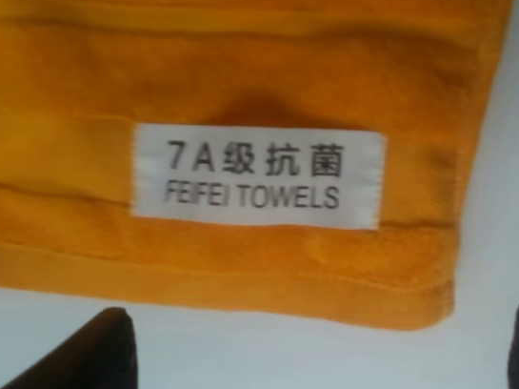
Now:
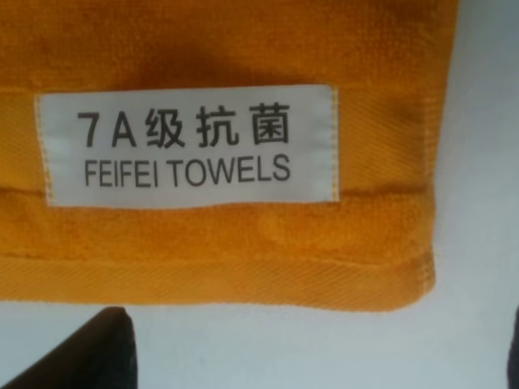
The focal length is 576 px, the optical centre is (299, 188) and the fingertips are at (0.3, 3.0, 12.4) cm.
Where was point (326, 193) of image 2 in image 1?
[367, 222]
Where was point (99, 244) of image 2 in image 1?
[168, 251]
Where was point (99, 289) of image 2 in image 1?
[160, 291]
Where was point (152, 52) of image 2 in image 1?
[236, 96]
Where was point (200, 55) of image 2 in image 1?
[275, 101]
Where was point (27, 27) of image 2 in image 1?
[136, 69]
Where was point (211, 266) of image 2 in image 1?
[260, 278]
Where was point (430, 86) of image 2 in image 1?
[465, 140]
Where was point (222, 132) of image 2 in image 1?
[286, 164]
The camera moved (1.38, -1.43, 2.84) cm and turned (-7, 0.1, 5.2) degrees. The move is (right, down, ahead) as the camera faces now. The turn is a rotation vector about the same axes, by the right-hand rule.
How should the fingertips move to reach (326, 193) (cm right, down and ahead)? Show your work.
Match in image 1: (367, 222)
Lens distortion: small
Without the rotation = (367, 222) rotated by (7, -0.1, -5.2) degrees = (366, 145)
Shift in y = 145 - 193 = -48 px
Pixels from centre = 145 - 188 = -43 px
Depth = (focal length * move down - pixels from centre * move ahead) / shift = (576 * (-1.43) - (-43) * 2.84) / (-48) = (-823.68 - (-122.12)) / (-48) = -701.56 / (-48) = 14.6 cm
Right of the camera = (x - centre x) * depth / focal length = (326 - 299) * 14.6 / 576 = 0.7 cm
Down from the camera = (y - centre y) * depth / focal length = (193 - 188) * 14.6 / 576 = 0.1 cm
From the fingertips = (right, down, depth) - fingertips = (0.7, 0.1, 14.6) - (0.3, 3.0, 12.4) = (0.4, -2.9, 2.2) cm
Between the fingers? no
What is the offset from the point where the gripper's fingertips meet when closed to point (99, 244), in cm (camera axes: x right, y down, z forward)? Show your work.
Match in image 1: (168, 251)
Lens distortion: small
Without the rotation = (168, 251) rotated by (7, -0.1, -5.2) degrees = (171, 192)
Shift in x = 171 - 99 = 72 px
Pixels from centre = 171 - 299 = -128 px
Depth = (focal length * move right - pixels from centre * move ahead) / shift = (576 * 1.38 - (-128) * 2.84) / 72 = (794.88 - (-363.52)) / 72 = 1158.4 / 72 = 16.1 cm
Right of the camera = (x - centre x) * depth / focal length = (99 - 299) * 16.1 / 576 = -5.6 cm
Down from the camera = (y - centre y) * depth / focal length = (244 - 188) * 16.1 / 576 = 1.6 cm
From the fingertips = (right, down, depth) - fingertips = (-5.6, 1.6, 16.1) - (0.3, 3.0, 12.4) = (-5.9, -1.4, 3.7) cm
Between the fingers? no
